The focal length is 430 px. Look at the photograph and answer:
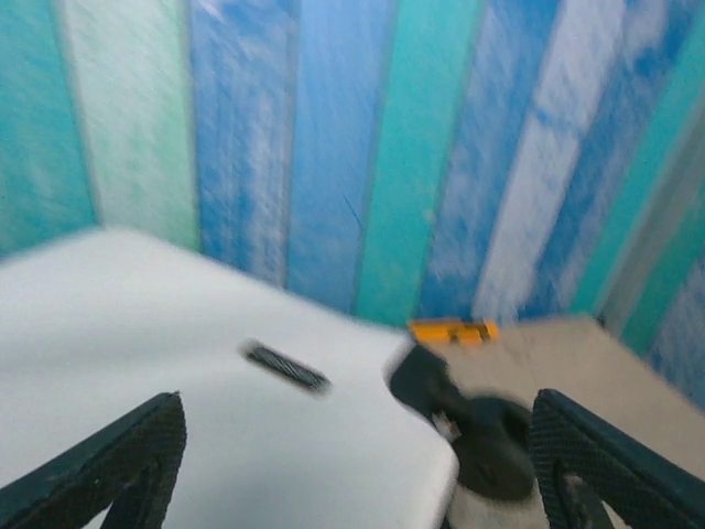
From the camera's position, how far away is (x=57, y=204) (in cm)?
41.1

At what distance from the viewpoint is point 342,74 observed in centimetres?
42.8

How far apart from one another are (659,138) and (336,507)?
65.0 cm

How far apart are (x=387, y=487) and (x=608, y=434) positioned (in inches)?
5.74

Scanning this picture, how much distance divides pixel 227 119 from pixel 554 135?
1.291 feet

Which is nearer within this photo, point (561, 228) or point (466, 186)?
point (466, 186)

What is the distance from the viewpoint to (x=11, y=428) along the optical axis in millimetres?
196

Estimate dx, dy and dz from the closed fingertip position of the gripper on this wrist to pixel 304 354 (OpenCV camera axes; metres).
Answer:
(-0.031, 0.021, 0.165)

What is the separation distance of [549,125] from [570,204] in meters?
0.132

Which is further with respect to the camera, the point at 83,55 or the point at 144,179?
the point at 144,179

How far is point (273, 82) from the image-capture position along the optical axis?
16.29 inches

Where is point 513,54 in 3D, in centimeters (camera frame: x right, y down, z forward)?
(17.5, -23.1, 46.8)

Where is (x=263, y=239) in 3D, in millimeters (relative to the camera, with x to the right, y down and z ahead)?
(-104, -29, 495)

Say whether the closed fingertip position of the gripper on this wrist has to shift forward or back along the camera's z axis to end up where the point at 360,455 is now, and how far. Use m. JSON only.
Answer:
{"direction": "forward", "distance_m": 0.111}

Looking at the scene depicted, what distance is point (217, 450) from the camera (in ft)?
0.652

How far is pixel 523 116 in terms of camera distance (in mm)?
510

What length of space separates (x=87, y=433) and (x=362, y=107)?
1.233 ft

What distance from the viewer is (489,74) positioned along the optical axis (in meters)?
0.472

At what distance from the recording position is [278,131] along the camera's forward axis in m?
0.439

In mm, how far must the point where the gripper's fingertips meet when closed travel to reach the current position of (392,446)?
131

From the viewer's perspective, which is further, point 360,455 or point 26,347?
point 26,347

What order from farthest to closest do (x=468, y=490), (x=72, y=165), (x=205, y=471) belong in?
(x=72, y=165) → (x=468, y=490) → (x=205, y=471)

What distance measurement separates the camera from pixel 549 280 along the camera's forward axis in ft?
2.196

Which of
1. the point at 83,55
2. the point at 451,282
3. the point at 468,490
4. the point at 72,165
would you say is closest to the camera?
the point at 468,490

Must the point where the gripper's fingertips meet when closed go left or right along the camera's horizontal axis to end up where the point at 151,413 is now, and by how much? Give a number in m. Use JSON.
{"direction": "left", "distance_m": 0.040}

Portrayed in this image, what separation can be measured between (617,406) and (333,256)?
41.0cm

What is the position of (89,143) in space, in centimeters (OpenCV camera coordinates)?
(-24.5, -11.2, 39.3)
